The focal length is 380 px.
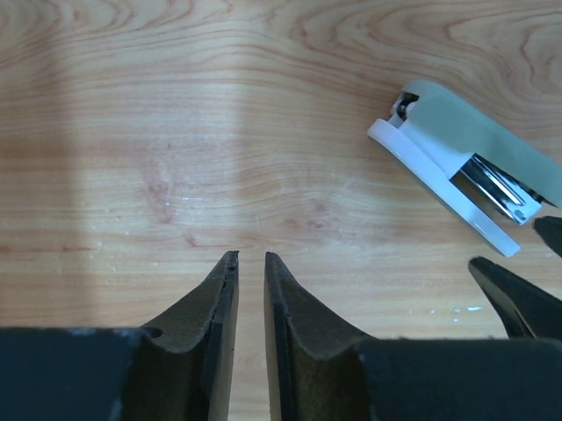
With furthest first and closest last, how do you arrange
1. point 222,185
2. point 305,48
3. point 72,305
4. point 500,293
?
point 72,305, point 222,185, point 305,48, point 500,293

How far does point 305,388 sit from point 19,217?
0.224 metres

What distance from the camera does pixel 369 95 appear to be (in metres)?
0.202

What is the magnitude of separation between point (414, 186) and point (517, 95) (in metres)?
0.069

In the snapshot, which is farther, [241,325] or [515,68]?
[241,325]

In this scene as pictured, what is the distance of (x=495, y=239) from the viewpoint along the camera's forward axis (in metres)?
0.204

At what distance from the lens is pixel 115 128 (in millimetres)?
197

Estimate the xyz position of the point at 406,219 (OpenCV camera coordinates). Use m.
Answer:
(0.073, 0.005, 0.228)

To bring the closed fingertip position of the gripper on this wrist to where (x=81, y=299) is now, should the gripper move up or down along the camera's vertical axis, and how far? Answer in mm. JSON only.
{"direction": "down", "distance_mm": 38}

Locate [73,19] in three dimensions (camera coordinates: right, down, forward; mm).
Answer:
(-102, -94, 178)

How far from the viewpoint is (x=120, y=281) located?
9.03 inches

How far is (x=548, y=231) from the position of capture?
181mm

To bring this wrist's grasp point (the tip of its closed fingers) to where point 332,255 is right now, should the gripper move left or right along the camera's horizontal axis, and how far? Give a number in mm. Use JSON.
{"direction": "right", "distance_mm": 43}

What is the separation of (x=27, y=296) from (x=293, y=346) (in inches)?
9.31

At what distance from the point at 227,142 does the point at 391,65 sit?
9.3cm

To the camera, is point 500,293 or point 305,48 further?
point 305,48

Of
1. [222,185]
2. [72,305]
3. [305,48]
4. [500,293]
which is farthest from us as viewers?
[72,305]

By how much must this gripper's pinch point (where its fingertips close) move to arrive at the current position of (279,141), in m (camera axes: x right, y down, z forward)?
(0.011, -0.056, 0.058)

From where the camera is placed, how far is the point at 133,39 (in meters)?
0.183

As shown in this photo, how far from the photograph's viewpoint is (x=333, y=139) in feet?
0.684

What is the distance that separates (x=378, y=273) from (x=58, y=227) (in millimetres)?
195

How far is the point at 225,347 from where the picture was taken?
7.6 centimetres

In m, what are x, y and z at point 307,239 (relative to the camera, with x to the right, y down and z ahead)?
(0.016, 0.017, 0.228)

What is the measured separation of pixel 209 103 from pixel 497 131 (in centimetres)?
14.1

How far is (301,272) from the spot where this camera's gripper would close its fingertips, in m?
0.093

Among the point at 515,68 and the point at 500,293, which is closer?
the point at 500,293

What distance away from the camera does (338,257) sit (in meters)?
0.234
